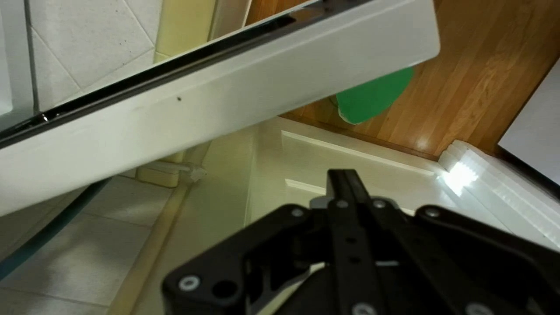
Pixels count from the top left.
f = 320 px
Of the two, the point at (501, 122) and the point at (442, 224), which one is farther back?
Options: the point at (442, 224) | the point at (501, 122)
the point at (501, 122)
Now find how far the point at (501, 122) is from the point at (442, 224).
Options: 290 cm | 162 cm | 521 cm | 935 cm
162 cm
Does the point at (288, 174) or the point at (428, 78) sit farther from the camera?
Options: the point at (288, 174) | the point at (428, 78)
the point at (428, 78)
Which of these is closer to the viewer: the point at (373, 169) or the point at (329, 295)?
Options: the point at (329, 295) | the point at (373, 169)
the point at (329, 295)
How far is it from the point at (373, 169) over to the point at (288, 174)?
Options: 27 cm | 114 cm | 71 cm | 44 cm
44 cm
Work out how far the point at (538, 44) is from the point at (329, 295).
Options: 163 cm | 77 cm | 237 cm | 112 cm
163 cm
